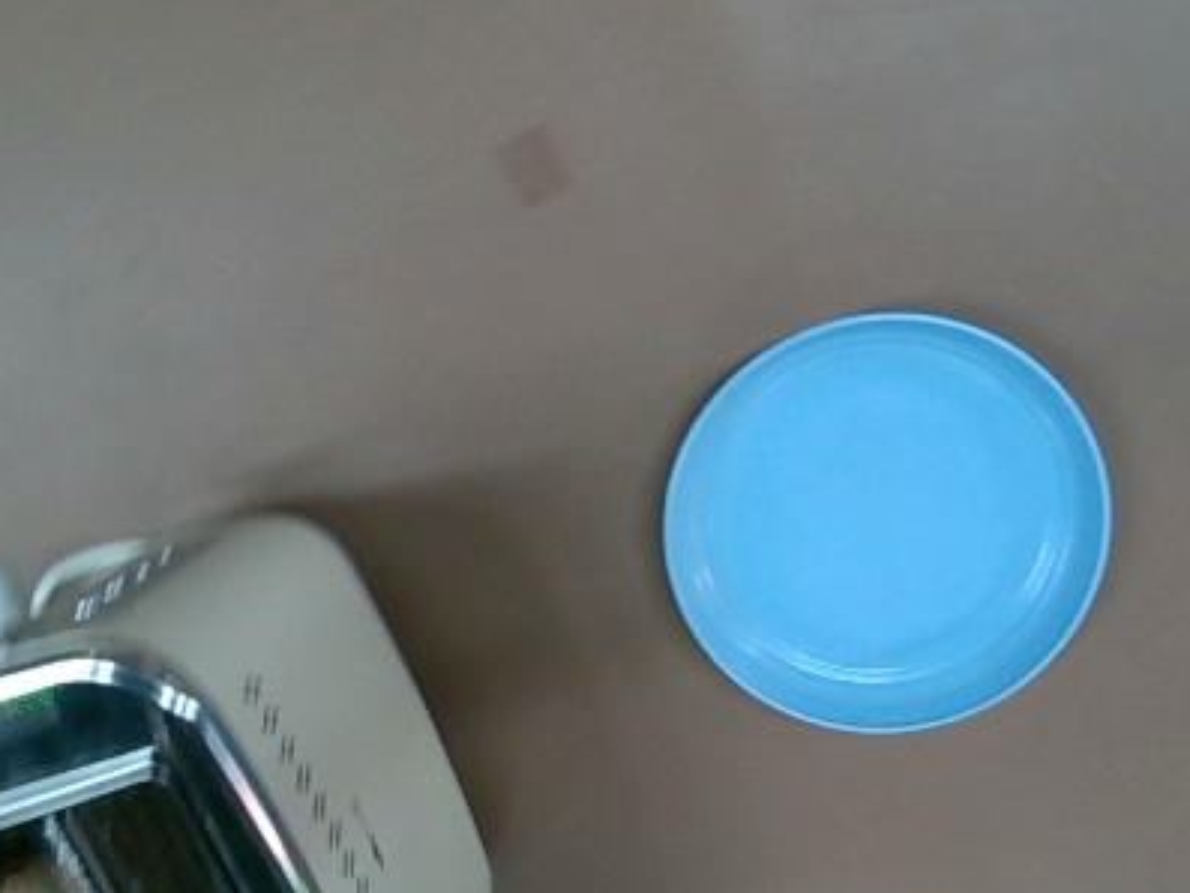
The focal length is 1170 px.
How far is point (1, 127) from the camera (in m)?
0.53
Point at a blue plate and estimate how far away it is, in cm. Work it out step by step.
Position in the image: (888, 507)
Endpoints: (666, 522), (1110, 522)
Apparent size = 1110 - 666 = 444 px
Real size: about 20.1 cm
Depth = focal length * real size / apparent size = 1170 * 20.1 / 444 = 53.0 cm
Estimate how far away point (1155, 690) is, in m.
0.56
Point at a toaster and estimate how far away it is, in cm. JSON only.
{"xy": [193, 732], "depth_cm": 40.1}
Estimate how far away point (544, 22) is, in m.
0.50
